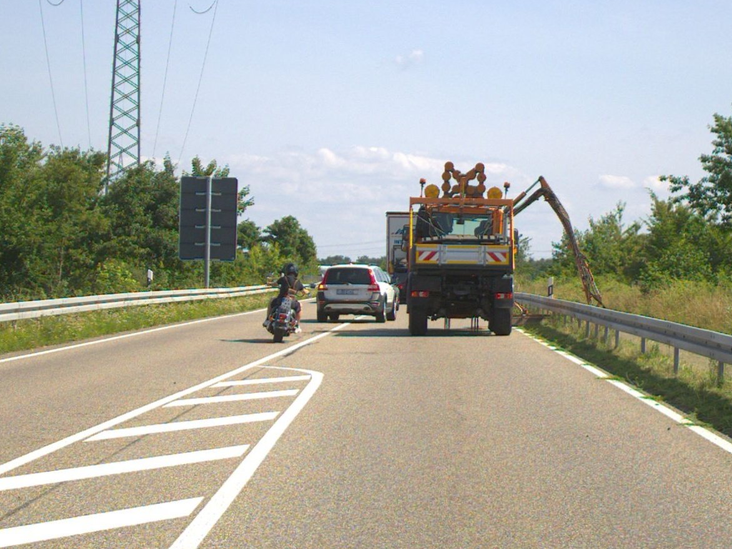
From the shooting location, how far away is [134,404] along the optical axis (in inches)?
876

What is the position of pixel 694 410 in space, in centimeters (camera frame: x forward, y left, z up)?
(2180, -335, -137)

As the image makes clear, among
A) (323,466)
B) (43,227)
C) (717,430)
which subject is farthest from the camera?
(43,227)

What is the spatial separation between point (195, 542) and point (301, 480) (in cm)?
338

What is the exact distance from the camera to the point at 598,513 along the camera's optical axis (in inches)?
513

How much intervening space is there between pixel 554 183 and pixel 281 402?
97.6 ft

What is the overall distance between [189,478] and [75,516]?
7.30 feet

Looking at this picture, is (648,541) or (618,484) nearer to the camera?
(648,541)

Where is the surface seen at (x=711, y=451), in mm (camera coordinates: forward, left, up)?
(17274, -2795, -1422)

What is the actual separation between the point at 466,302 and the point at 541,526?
33701mm

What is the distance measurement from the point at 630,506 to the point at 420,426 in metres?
6.43

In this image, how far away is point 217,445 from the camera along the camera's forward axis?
17.5 meters

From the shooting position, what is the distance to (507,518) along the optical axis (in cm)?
1269

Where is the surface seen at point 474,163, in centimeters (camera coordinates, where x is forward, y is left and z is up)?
(4836, -245, 250)

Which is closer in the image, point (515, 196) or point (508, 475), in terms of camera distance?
point (508, 475)

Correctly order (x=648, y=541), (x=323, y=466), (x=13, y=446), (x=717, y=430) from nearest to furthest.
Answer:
(x=648, y=541) → (x=323, y=466) → (x=13, y=446) → (x=717, y=430)

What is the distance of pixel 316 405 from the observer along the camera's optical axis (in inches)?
877

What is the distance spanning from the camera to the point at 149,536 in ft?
38.8

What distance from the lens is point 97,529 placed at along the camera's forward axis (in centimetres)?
1206

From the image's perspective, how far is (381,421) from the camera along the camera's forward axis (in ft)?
65.9

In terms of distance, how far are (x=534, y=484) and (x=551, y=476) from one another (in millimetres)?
692

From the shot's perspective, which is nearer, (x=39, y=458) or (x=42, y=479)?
(x=42, y=479)

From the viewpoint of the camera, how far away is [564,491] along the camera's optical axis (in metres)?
14.2
